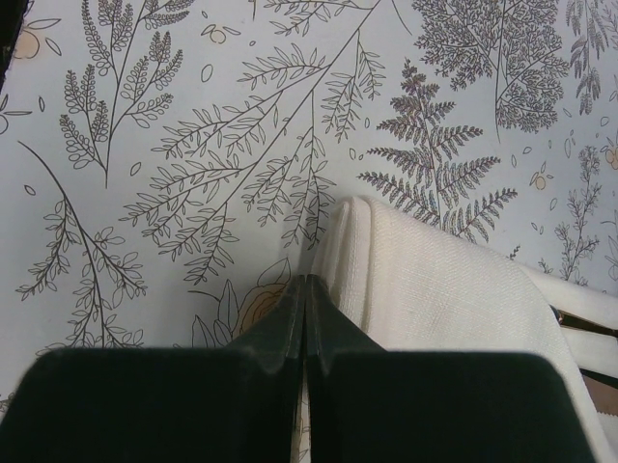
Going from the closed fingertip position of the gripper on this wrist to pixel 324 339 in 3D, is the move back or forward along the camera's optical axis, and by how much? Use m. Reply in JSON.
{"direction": "back", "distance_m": 0.065}

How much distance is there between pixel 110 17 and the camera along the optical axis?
138mm

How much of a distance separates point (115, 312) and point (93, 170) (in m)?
0.050

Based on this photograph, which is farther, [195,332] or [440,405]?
[195,332]

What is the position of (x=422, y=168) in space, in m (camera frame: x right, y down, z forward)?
(0.054, -0.032, 0.180)

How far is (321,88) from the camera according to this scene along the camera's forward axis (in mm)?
165

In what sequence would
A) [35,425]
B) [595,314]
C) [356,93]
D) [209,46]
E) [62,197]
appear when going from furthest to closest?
[595,314] > [356,93] > [209,46] > [62,197] > [35,425]

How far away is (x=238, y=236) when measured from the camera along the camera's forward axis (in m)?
0.148

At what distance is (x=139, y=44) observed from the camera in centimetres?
14.1

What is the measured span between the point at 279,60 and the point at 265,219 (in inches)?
2.69

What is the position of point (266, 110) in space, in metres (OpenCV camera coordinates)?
(-0.018, -0.052, 0.156)

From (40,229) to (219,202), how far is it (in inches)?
2.38

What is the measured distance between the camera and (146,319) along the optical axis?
0.135 m

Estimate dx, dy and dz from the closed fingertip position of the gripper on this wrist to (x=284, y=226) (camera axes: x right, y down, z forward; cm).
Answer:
(-0.9, -2.3, 0.5)

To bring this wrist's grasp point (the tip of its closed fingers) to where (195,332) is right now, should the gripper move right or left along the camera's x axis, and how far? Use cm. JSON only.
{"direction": "left", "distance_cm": 4.1}

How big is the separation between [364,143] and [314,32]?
5.3cm

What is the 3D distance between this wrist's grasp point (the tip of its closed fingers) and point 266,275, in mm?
16

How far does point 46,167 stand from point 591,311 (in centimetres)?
25.1

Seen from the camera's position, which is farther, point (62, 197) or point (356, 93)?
point (356, 93)

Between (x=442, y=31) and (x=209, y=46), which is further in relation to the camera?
(x=442, y=31)

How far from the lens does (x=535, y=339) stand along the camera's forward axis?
16.9 cm

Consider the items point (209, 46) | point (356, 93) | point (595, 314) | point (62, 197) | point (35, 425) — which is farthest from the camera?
point (595, 314)

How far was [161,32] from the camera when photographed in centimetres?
14.4

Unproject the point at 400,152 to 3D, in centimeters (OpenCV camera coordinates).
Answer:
(4.2, -3.9, 17.6)

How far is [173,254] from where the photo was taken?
0.139 meters

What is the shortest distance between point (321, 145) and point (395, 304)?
73 millimetres

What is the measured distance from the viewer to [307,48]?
0.539ft
